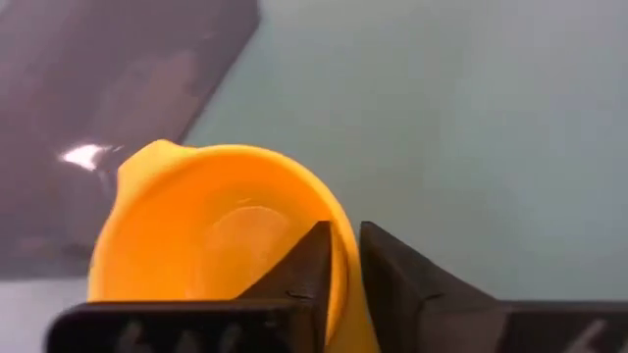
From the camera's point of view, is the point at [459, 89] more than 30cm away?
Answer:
No.
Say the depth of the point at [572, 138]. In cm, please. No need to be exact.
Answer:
13cm.
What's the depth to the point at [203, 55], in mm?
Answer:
177mm.
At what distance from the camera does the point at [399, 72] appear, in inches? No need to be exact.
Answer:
6in.
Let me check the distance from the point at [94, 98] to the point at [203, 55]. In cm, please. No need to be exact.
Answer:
7cm.
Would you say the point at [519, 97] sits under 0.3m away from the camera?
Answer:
Yes.
